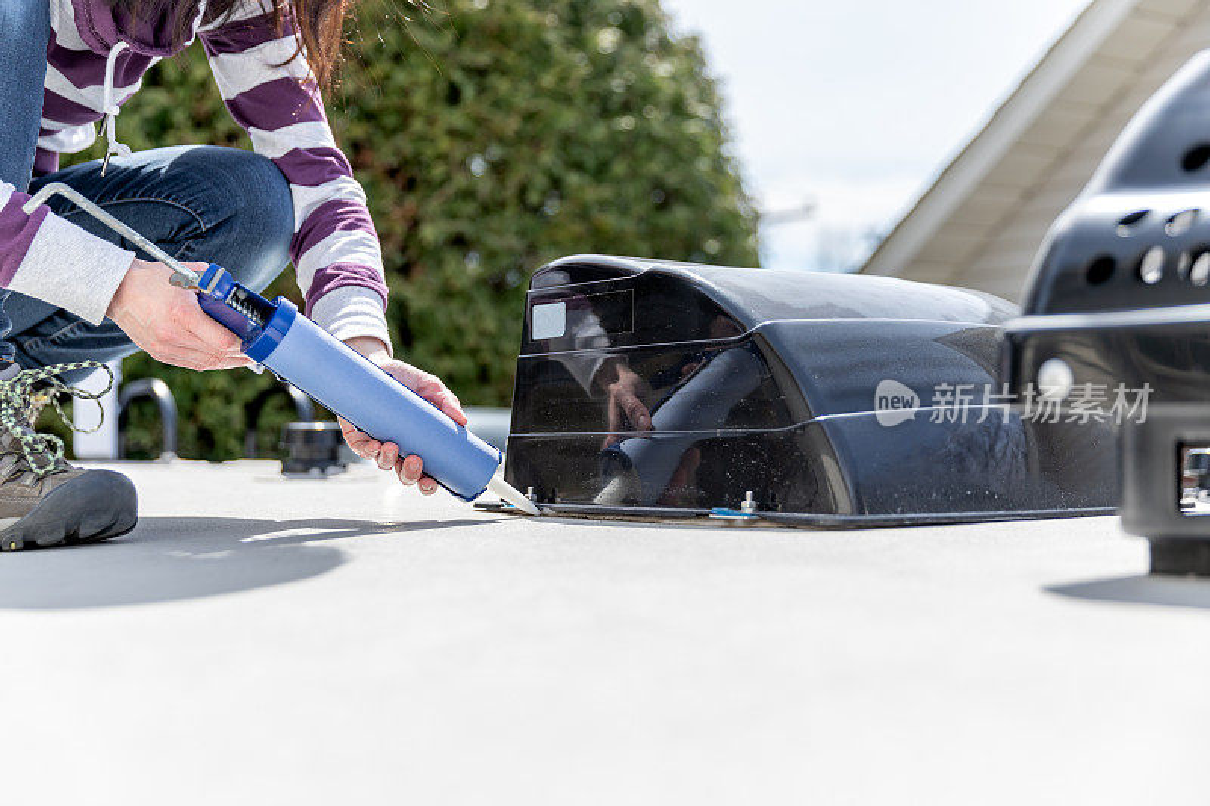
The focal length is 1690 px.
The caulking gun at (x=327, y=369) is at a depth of 1254 millimeters.
